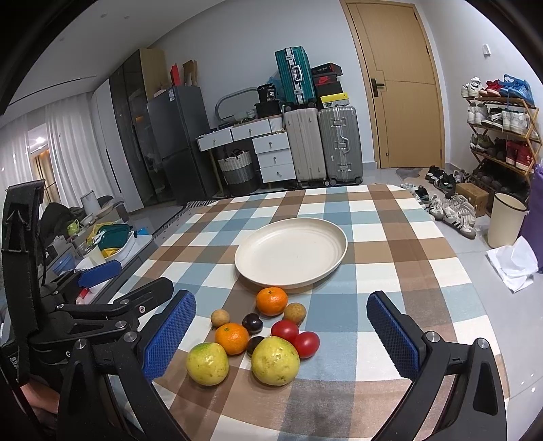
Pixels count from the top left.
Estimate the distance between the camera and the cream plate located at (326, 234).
0.40 metres
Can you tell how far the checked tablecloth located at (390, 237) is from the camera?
0.36 metres
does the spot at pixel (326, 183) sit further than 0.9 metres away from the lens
yep
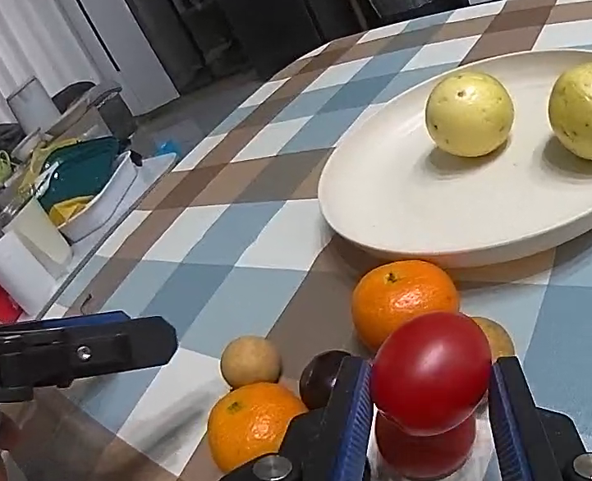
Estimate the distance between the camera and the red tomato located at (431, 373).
0.11 metres
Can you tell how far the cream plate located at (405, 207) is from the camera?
0.27 metres
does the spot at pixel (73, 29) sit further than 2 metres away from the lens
yep
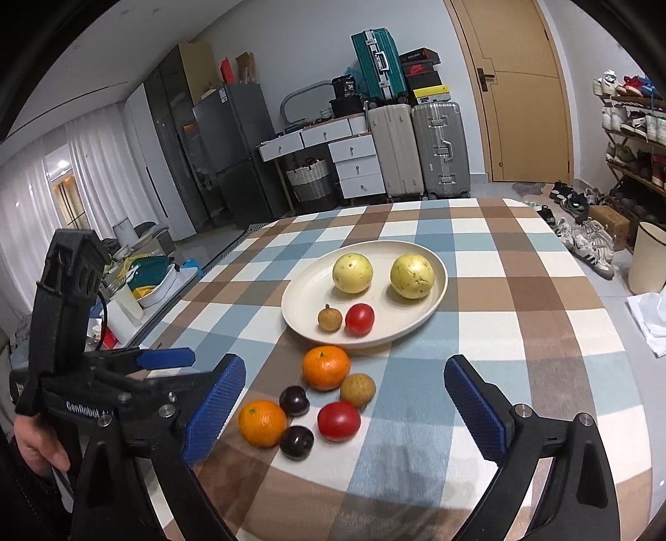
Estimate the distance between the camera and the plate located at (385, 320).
0.27 metres
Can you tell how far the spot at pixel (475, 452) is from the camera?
0.14 metres
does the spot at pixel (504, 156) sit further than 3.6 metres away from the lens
nope
